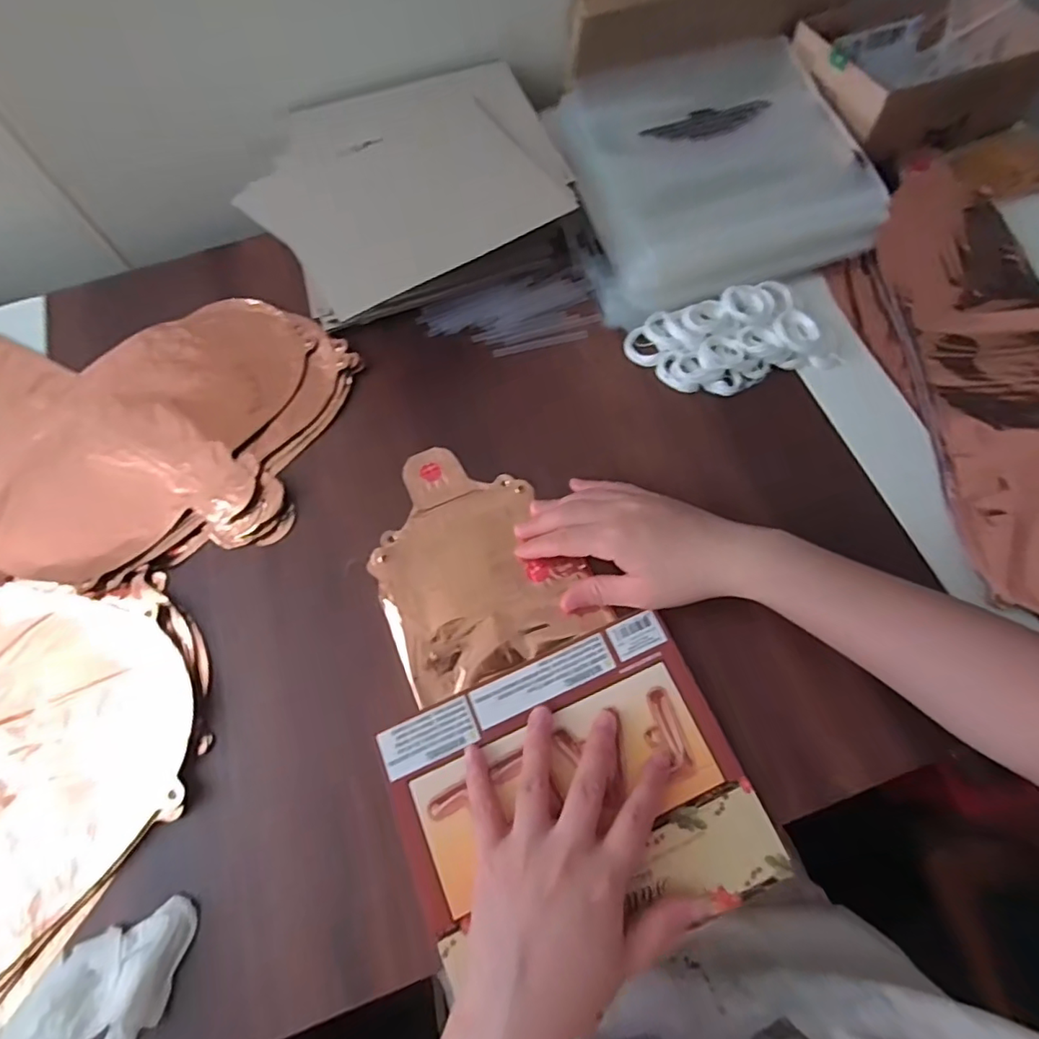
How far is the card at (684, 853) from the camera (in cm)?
31.5
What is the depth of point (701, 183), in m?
0.429
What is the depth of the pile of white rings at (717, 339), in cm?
41.8
